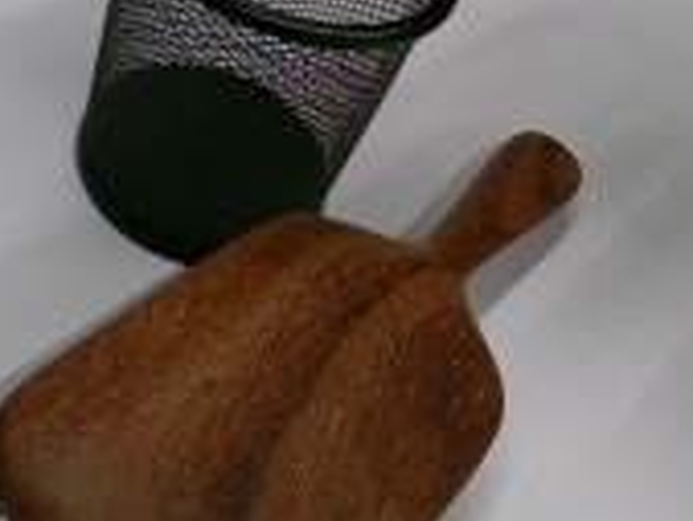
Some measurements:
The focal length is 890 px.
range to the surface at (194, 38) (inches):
8.0
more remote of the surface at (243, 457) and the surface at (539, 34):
surface at (539, 34)
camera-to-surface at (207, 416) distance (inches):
7.4
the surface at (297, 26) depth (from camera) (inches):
7.6
